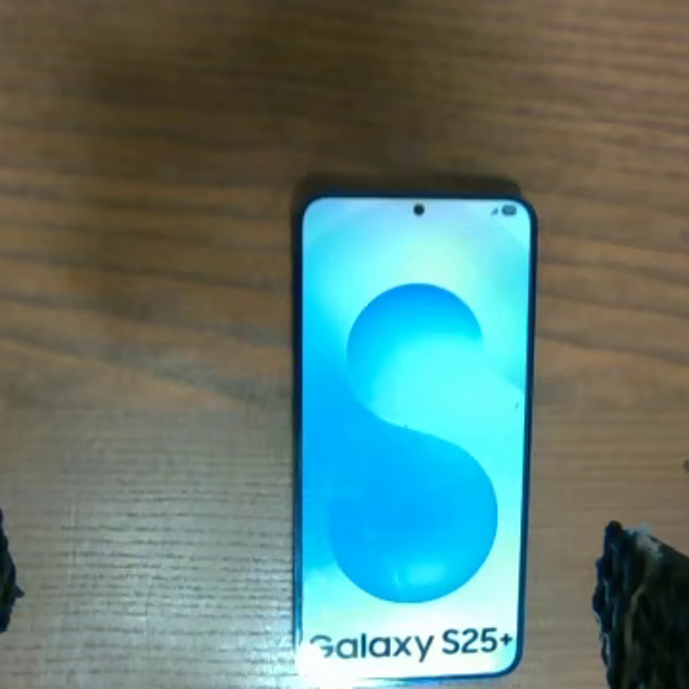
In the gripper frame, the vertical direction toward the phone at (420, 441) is down.
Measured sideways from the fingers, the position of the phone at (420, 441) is 3.5 centimetres to the right.
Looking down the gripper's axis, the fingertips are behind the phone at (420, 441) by 9.1 centimetres.
